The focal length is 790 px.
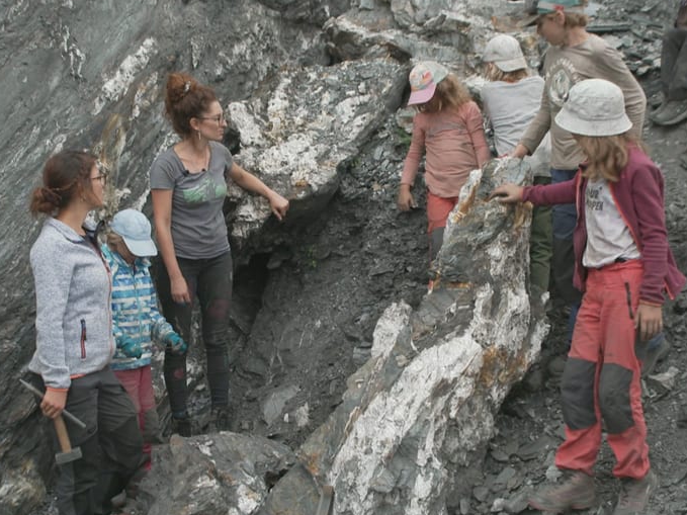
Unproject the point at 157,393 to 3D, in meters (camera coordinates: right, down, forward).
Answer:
(-1.35, 0.99, 5.73)

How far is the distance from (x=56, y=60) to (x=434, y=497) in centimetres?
386

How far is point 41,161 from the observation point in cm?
526

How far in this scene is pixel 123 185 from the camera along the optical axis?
5.84 m

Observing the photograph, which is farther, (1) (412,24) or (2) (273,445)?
(1) (412,24)

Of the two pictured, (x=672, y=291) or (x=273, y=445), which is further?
(x=273, y=445)

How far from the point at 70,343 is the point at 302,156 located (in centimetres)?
304

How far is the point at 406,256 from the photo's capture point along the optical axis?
6.33 meters

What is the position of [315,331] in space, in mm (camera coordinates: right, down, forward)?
(-228, 595, 6356)

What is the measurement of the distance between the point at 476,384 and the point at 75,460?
2.32 m

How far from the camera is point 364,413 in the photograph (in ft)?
15.0

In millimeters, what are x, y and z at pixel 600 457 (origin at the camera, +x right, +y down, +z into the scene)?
(1481, 1154, 4541)

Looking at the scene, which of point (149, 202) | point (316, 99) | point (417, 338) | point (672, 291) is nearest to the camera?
point (672, 291)

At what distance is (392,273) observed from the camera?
6.32 metres

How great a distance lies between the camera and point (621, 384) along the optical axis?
3.92m

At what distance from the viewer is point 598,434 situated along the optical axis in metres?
4.12

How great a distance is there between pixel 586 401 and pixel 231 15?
4670mm

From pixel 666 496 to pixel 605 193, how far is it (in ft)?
5.28

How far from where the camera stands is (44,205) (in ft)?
13.5

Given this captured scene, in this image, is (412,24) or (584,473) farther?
(412,24)

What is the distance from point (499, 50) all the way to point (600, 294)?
2.28m

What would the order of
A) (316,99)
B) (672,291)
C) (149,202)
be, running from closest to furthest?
(672,291) < (149,202) < (316,99)

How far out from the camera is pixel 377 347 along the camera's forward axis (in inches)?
220
